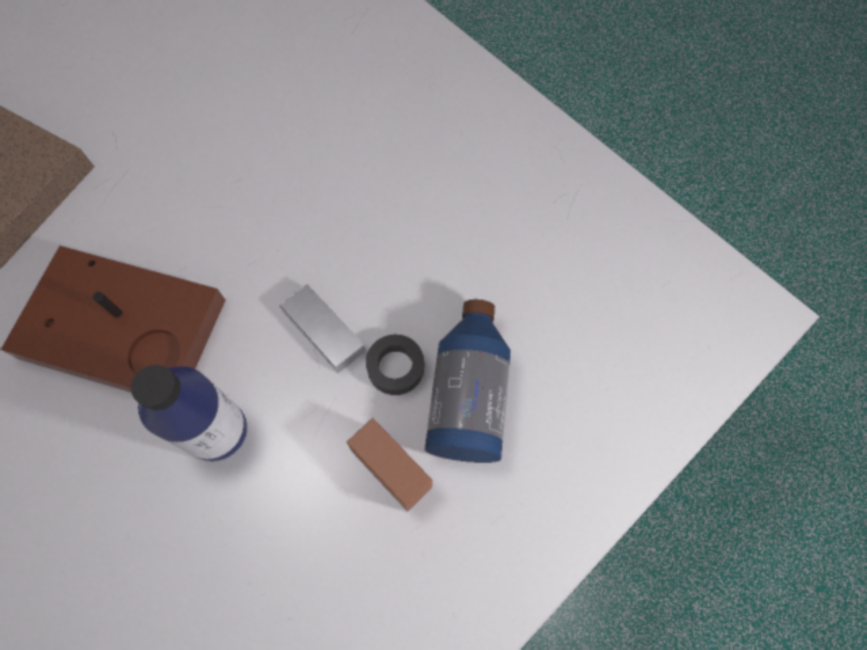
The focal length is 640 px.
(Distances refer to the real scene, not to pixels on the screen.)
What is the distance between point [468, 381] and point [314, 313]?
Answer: 16.7 centimeters.
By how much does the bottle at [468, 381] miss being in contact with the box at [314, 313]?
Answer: 6.9 centimeters.
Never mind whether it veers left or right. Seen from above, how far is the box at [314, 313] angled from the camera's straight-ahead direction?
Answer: 44°.
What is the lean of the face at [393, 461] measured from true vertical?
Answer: 90°.
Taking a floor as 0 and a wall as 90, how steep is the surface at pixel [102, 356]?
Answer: 0°.
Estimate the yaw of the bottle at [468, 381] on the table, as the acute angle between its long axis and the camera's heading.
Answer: 5°.
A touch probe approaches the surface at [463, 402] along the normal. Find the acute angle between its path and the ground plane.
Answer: 81°.
